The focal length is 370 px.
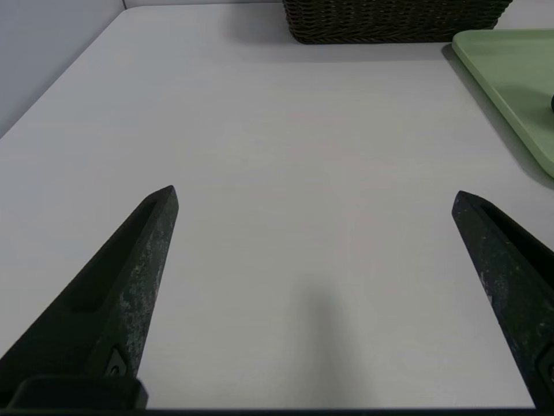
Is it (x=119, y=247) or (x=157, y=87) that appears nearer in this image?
(x=119, y=247)

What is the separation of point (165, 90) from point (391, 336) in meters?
0.307

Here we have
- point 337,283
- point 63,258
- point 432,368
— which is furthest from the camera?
point 63,258

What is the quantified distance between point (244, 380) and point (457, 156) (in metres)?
0.217

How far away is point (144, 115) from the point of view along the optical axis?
334mm

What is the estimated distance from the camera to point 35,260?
8.72 inches

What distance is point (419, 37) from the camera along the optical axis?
42.7 cm

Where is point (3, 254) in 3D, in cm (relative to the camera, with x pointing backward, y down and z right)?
(-22.5, 2.8, -16.5)

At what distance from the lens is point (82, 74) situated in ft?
1.311

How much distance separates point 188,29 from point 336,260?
0.405 metres

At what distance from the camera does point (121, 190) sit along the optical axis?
263mm

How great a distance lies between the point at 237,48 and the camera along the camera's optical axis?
433mm

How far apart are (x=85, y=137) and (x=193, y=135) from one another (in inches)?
3.60

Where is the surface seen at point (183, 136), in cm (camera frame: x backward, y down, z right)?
(-30.8, -5.9, -7.6)

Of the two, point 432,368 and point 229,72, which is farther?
point 229,72

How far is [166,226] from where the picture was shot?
112 millimetres

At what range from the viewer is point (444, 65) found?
38.2 centimetres

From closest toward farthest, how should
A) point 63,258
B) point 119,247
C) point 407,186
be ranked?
point 119,247 < point 63,258 < point 407,186

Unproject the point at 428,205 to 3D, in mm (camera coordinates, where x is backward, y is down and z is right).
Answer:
(-240, -1, 99)

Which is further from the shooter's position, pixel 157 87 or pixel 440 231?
pixel 157 87

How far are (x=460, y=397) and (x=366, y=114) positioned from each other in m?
0.231

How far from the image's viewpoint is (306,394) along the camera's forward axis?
0.162m
